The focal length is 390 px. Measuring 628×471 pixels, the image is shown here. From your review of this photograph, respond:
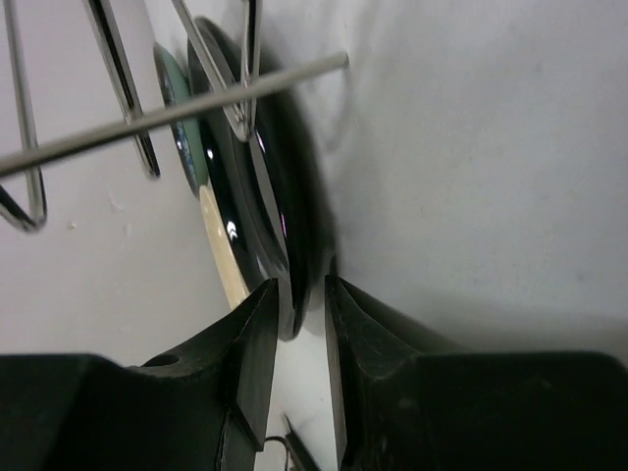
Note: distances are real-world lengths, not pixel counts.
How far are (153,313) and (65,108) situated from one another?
30.1 centimetres

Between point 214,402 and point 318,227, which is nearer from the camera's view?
point 214,402

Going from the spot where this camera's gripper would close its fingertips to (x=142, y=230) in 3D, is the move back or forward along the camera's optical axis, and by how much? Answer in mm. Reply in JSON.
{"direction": "forward", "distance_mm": 396}

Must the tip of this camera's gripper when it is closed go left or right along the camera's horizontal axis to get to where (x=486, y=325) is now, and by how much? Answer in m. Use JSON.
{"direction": "right", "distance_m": 0.039}

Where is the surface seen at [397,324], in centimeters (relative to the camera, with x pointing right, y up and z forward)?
(2.4, -2.5, 11.2)

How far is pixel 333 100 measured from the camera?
0.354ft

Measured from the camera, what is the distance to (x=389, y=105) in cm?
8.6

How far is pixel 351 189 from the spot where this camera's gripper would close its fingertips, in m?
0.051

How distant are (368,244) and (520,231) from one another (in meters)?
0.055

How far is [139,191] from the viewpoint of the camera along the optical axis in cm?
54.2

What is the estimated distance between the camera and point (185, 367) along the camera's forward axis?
0.228 ft

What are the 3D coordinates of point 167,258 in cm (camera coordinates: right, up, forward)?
(-21.4, -2.9, 55.7)

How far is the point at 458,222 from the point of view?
0.076m

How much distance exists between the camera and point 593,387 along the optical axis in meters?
0.032

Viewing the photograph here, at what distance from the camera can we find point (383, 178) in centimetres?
9.7

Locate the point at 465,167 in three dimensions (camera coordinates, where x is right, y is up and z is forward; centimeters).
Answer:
(2.7, 1.3, 7.0)

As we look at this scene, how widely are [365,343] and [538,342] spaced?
0.034 meters

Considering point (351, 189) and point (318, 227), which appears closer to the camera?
point (351, 189)

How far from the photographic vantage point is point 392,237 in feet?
0.330

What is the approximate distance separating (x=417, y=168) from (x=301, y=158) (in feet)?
0.215

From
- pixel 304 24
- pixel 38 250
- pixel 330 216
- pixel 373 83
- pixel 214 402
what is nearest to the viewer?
pixel 214 402

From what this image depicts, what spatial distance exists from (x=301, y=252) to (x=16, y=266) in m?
0.523

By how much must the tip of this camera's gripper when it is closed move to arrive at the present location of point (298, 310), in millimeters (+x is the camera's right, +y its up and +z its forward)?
(-2, -10, 6)

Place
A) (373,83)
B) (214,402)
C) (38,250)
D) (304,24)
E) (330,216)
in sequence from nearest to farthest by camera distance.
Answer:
(214,402) < (373,83) < (304,24) < (330,216) < (38,250)

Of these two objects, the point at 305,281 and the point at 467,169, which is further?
the point at 305,281

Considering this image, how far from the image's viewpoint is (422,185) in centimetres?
8.3

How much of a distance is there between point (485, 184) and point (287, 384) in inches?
12.01
